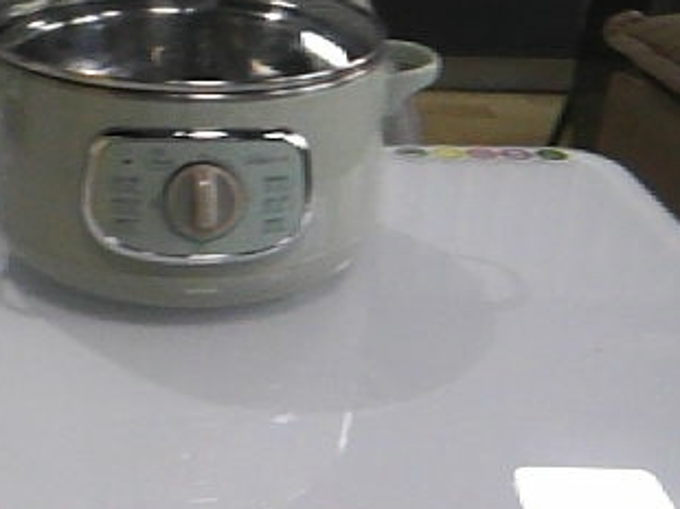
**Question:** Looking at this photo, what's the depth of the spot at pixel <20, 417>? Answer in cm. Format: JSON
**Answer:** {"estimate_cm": 51.1}

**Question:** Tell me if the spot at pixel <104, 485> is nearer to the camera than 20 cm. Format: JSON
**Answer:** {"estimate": false}

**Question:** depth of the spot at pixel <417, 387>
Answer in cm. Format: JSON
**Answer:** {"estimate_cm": 57.9}

